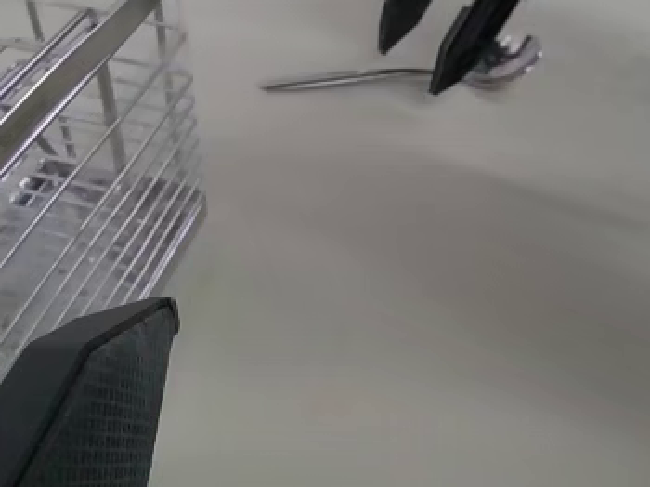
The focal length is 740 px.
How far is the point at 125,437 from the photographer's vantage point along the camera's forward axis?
0.08 m

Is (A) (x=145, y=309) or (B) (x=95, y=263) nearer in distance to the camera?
(A) (x=145, y=309)

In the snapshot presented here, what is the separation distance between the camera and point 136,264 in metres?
0.31

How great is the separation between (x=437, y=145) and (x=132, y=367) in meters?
0.34

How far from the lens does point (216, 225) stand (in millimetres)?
359

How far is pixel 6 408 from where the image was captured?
0.07 metres

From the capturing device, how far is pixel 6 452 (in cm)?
6.2

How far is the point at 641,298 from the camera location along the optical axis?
1.115 feet

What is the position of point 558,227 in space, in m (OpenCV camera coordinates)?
(0.118, -0.008, 0.371)

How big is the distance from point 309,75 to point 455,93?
3.55 inches

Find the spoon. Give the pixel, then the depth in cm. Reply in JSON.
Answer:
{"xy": [337, 77], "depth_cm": 44.9}

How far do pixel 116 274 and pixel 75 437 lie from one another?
0.24 m

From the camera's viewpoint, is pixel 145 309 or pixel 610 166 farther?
pixel 610 166

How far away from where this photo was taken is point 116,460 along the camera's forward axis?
7.8 centimetres

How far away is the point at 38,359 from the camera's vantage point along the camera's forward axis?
0.07m

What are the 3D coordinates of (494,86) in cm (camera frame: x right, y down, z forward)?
(10.5, -9.8, 45.8)

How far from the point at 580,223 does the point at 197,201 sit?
0.19m

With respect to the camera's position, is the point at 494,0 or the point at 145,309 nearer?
the point at 145,309
